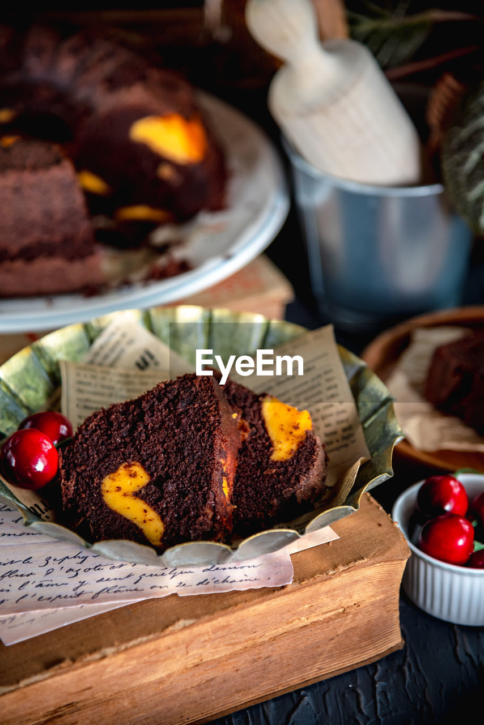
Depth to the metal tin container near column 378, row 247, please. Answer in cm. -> 59.9
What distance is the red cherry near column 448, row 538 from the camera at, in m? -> 0.421
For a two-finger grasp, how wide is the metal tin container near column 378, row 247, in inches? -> 4.4
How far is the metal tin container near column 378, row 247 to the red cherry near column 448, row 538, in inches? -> 8.9
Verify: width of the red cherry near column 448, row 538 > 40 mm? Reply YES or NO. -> NO
